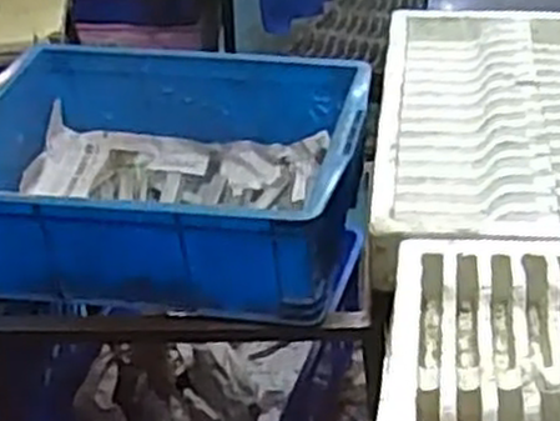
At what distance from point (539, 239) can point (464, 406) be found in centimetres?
23.2

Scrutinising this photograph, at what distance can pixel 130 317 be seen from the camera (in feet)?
3.73

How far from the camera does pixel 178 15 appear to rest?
83.81 inches

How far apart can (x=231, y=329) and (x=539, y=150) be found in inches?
16.40

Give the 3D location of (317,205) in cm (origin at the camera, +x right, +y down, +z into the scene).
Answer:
(4.0, -0.5, 99.5)

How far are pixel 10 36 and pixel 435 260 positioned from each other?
1.07 metres

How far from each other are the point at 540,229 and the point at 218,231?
34.1 centimetres

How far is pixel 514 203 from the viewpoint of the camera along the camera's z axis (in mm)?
996

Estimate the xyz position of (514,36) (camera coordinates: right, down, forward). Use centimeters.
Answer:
(33.2, -24.6, 131.1)

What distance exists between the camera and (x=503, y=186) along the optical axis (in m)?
1.02

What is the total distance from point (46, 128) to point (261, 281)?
0.47 meters

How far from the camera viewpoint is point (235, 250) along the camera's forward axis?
103.3 centimetres

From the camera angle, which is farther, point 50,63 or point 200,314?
point 50,63

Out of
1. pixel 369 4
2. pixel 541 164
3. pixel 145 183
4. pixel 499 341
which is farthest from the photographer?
pixel 369 4

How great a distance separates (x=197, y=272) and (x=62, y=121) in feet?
1.34

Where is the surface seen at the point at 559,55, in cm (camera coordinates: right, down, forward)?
(38.6, -21.4, 127.3)

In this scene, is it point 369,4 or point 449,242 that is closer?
point 449,242

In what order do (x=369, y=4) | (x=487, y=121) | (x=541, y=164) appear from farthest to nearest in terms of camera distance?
(x=369, y=4) → (x=487, y=121) → (x=541, y=164)

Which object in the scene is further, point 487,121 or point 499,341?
point 487,121

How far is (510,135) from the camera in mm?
1116

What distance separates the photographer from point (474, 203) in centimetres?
102.4

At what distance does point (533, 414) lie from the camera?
2.508 feet

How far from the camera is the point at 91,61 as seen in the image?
1.33 meters
